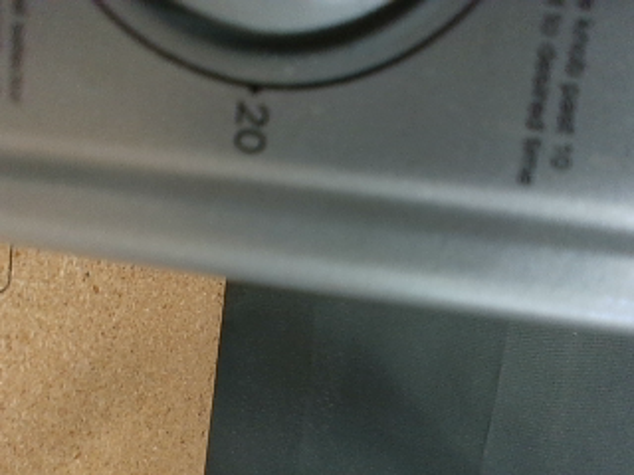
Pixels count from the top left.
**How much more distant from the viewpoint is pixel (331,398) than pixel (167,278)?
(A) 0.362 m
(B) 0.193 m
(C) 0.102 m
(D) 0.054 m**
C

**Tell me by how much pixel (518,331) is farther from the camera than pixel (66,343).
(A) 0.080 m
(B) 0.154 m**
B

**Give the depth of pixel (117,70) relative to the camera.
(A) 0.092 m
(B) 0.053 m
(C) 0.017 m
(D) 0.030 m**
B

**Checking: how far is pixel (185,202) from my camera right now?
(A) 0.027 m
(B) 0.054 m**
B

